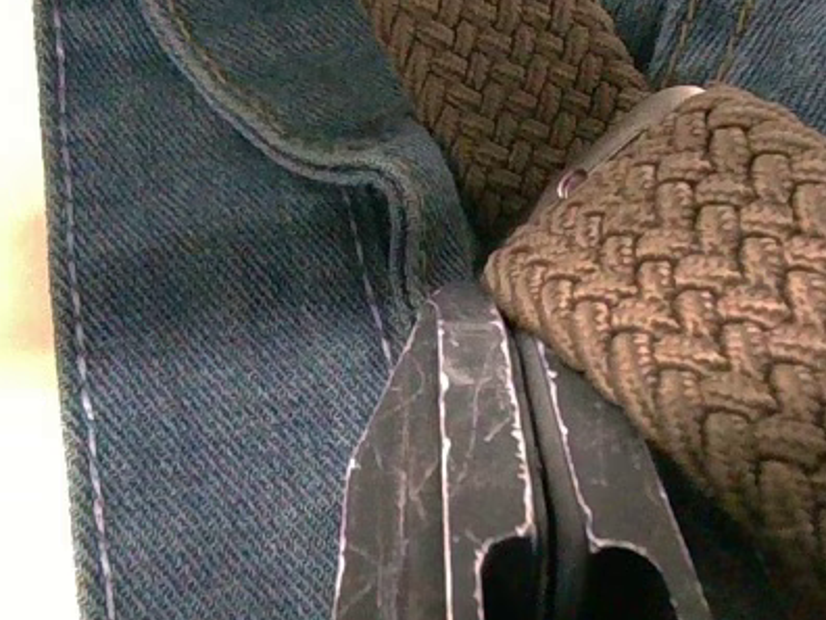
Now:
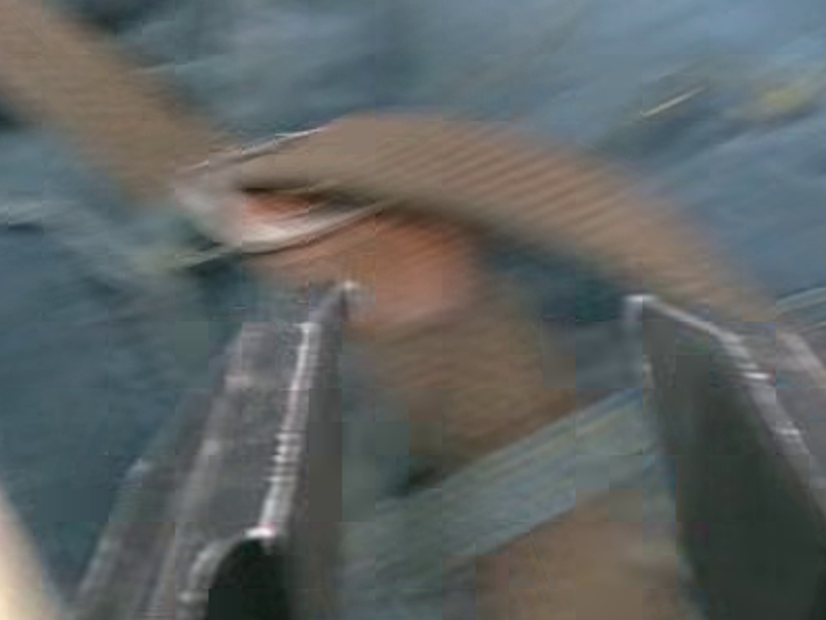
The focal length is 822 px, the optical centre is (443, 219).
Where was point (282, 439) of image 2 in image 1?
on the gripper
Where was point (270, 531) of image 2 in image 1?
on the gripper
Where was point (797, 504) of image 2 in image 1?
on the gripper
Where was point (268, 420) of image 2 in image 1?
on the gripper
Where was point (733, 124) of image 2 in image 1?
out of view
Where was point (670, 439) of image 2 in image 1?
on the gripper
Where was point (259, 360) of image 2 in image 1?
on the gripper
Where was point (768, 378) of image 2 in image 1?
on the gripper
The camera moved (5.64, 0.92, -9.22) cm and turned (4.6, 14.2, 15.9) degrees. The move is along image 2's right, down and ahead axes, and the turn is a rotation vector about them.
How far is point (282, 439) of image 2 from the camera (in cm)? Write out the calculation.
Match in image 1: it moves with the camera, so can't triangulate
Estimated depth ≈ 6.5 cm
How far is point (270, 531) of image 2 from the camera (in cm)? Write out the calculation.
Match in image 1: it moves with the camera, so can't triangulate
Estimated depth ≈ 5.8 cm
